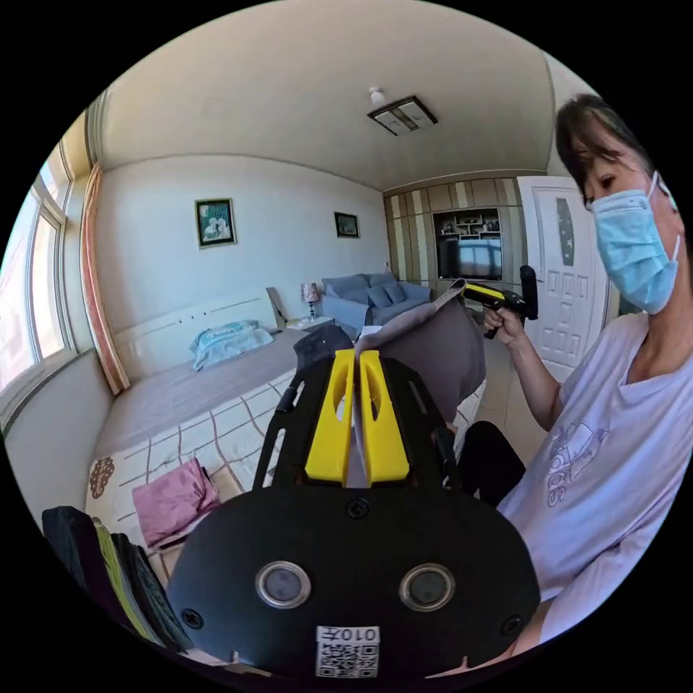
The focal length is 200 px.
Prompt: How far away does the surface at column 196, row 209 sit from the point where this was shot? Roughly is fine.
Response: I'd estimate 5 ft.

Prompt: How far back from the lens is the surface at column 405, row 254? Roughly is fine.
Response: I'd say 13 ft.

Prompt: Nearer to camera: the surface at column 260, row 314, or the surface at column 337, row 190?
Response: Going with the surface at column 260, row 314.

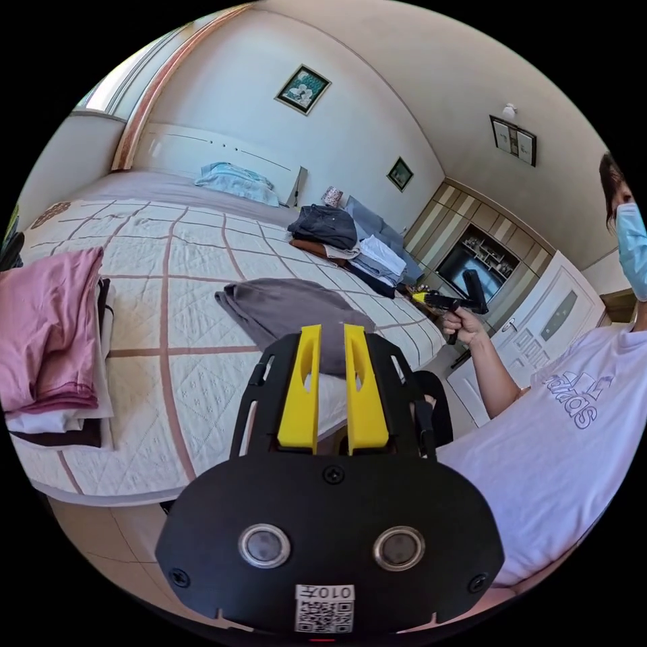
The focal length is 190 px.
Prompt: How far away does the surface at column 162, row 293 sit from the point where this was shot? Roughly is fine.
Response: I'd estimate 1 ft.

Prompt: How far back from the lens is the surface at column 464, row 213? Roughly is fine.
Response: I'd say 10 ft.

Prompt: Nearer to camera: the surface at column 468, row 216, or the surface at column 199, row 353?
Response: Going with the surface at column 199, row 353.

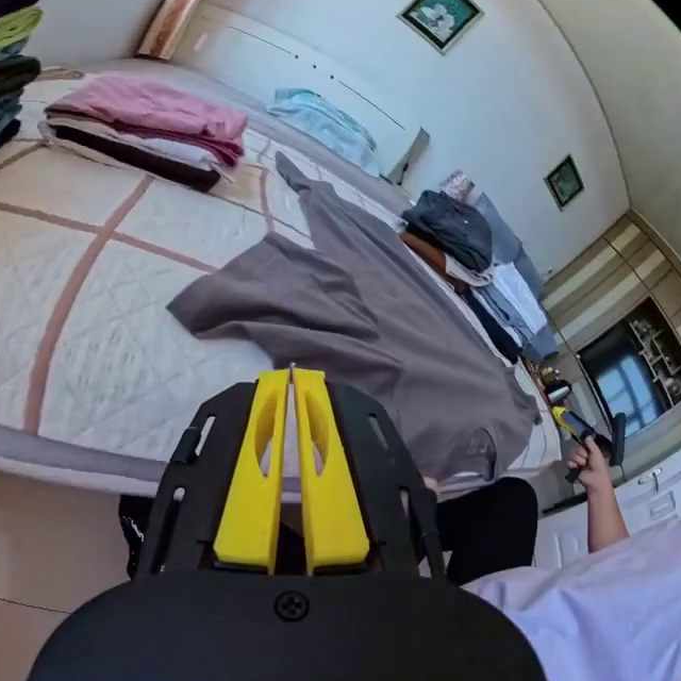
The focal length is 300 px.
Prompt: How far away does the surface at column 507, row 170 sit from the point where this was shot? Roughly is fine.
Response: I'd estimate 8 ft.

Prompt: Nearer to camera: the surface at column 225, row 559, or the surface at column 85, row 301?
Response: Going with the surface at column 225, row 559.

